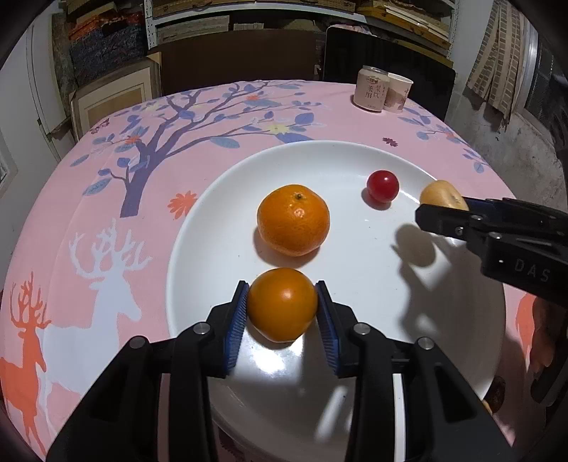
Swinging the camera left or right would put the white plate located at (411, 283) farther from the centre of view. Which is it? -> Left.
If the red fruit located at (381, 183) and the big orange located at (293, 217) were packed in a box in reverse order from how the photo shows them, which side would the big orange located at (293, 217) be on, left or right? -> Right.
Which way, left or right in the image, would the red fruit located at (381, 183) be shoved if the big orange located at (293, 217) were pushed straight into it? -> Right.
